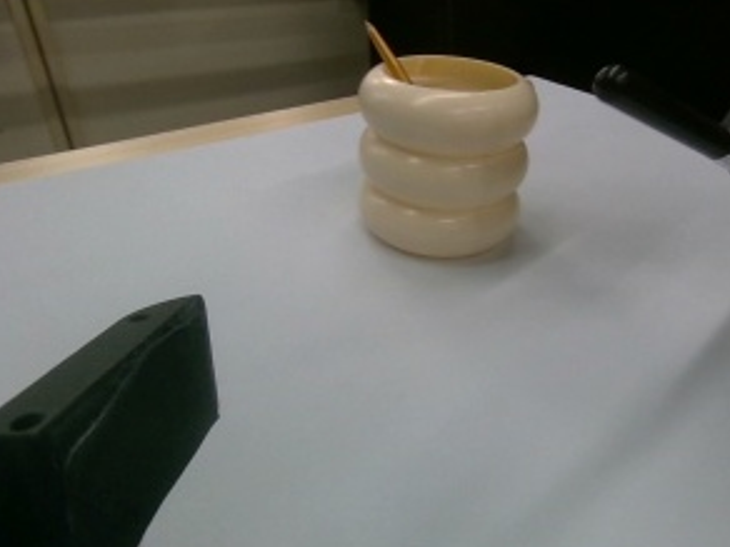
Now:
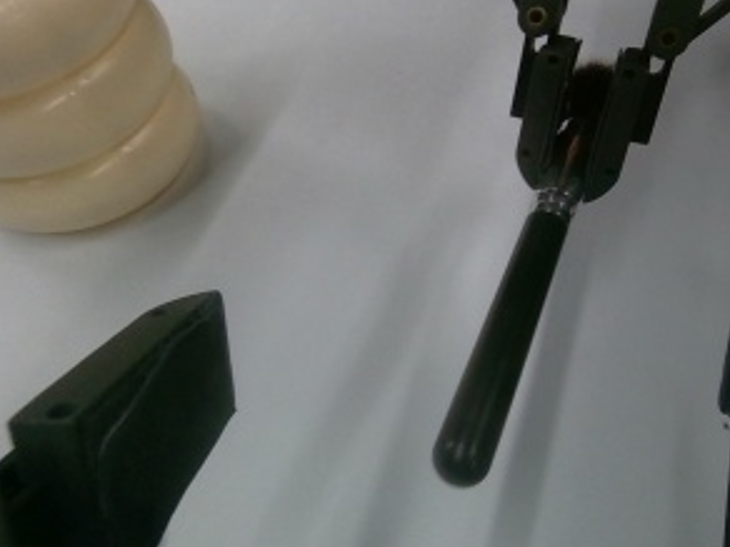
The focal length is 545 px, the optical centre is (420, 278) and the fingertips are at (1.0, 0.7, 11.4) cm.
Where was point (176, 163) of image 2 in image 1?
[493, 240]
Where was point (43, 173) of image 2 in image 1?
[422, 207]
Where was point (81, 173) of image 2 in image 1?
[439, 217]
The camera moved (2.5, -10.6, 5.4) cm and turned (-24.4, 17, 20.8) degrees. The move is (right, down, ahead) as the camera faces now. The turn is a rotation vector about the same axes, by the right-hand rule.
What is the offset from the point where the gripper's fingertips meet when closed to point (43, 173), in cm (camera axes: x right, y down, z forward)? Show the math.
In image 1: (422, 207)
Lens distortion: small
Corrected for the turn = (422, 207) rotated by (24.4, -17, -20.8) degrees = (162, -29)
Shift in y = -29 - 173 = -202 px
Pixels from centre = -29 - 278 = -307 px
Depth = (focal length * move down - pixels from centre * move ahead) / shift = (545 * (-10.6) - (-307) * 5.4) / (-202) = (-5777 - (-1657.8)) / (-202) = -4119.2 / (-202) = 20.4 cm
Right of the camera ≈ -14.3 cm
Down from the camera ≈ -4.0 cm
Offset = (right, down, depth) - fingertips = (-14.3, -4.0, 20.4) - (1.0, 0.7, 11.4) = (-15.3, -4.7, 9.0) cm
Would closing now pinch that exact spot? no
